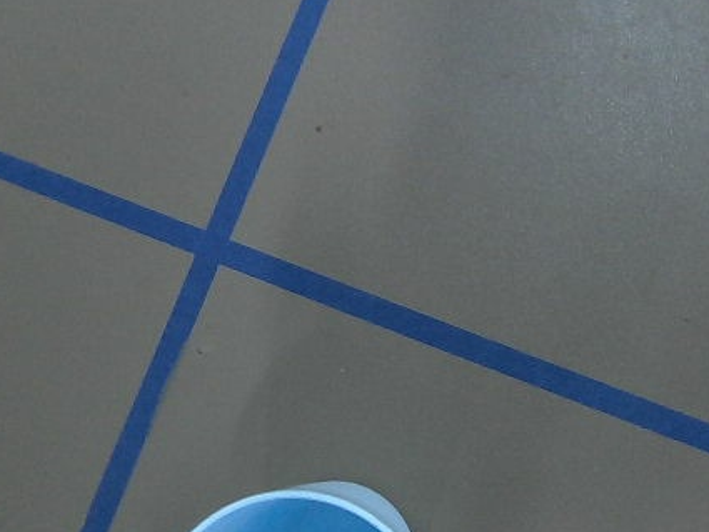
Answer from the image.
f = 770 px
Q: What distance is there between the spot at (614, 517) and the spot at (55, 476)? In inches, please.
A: 8.1 inches
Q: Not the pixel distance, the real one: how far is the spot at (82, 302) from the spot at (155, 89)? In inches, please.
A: 3.4 inches
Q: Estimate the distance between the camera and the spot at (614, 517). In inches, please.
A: 10.5 inches
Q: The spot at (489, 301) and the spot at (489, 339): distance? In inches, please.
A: 0.6 inches
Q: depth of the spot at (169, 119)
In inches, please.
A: 11.9 inches
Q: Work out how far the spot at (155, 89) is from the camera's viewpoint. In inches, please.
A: 12.0 inches
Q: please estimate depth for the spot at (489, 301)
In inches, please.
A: 11.0 inches
